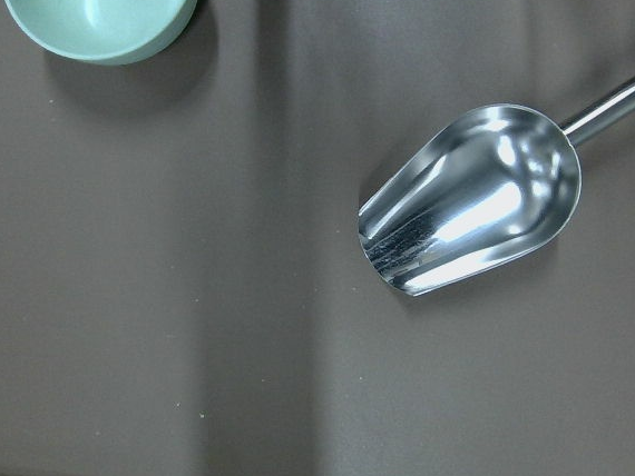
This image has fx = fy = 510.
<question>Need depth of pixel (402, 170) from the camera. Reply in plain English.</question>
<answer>That's 337 mm.</answer>
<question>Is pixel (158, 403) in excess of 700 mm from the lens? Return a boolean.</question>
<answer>false</answer>
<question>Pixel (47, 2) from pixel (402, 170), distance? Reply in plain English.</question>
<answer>They're about 275 mm apart.</answer>
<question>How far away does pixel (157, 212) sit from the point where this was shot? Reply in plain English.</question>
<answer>Its depth is about 383 mm.</answer>
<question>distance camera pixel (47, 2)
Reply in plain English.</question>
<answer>Somewhere near 364 mm.</answer>
